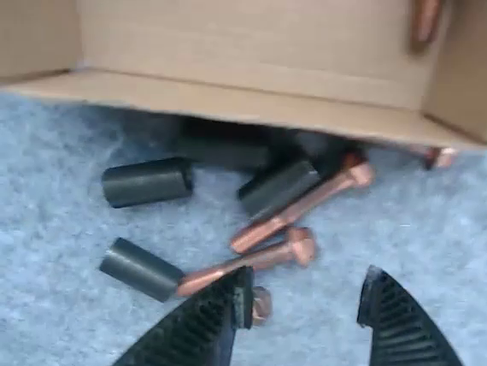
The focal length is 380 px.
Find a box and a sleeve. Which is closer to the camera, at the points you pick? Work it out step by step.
Box: pixel (257, 103), depth ≈ 13.4 cm
Sleeve: pixel (141, 270), depth ≈ 17.7 cm
Compare the depths: 13.4 < 17.7
Closer: box
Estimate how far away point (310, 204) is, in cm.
16.7
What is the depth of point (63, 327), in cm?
20.8
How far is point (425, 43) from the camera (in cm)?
14.5
